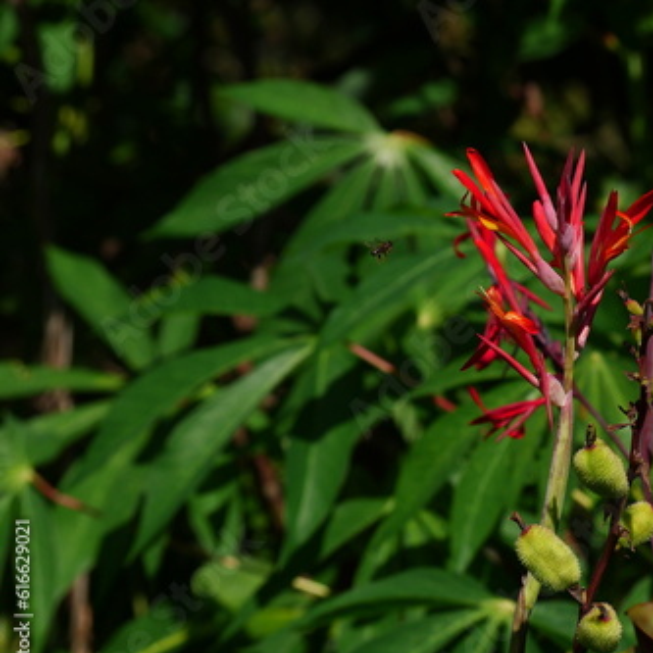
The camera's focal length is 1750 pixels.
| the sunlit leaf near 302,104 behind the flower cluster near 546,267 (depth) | 540 millimetres. |
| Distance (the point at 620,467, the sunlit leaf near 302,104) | 628 millimetres. |
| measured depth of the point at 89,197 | 1514 millimetres. |
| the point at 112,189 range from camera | 1563 millimetres. |
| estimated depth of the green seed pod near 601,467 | 613 millimetres. |
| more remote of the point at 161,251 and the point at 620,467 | The point at 161,251. |
